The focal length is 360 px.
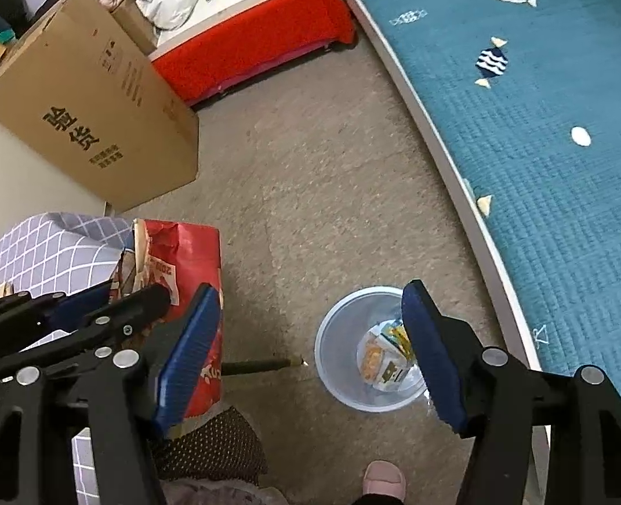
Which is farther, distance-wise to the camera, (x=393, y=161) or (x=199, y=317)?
(x=393, y=161)

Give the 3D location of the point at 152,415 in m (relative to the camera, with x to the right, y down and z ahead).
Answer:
(-0.034, 0.037, 0.068)

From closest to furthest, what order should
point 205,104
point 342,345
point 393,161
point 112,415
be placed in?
point 112,415, point 342,345, point 393,161, point 205,104

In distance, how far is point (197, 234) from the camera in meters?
0.209

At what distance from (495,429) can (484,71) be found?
0.724 metres

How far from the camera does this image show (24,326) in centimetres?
13.8

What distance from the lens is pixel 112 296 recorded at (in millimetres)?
170

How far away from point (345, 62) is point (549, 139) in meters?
1.028

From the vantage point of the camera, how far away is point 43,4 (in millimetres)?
903

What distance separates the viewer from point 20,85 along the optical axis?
2.401ft

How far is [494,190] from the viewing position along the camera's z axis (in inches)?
20.02

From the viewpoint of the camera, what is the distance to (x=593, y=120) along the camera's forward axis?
46.9 cm

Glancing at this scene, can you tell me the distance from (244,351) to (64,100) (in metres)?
0.961

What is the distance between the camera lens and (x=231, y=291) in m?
1.113

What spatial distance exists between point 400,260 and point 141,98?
38.96 inches

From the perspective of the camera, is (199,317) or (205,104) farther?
(205,104)

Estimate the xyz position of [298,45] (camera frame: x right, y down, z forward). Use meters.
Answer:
(-0.049, -0.814, 1.249)

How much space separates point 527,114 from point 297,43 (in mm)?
1024

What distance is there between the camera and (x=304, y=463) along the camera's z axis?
0.856 meters

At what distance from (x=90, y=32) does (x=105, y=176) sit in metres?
0.569

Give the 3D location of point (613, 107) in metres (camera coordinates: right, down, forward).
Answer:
(0.585, -0.245, 0.457)

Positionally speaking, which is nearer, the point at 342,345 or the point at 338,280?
the point at 342,345

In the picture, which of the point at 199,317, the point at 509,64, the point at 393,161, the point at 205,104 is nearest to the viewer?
the point at 199,317
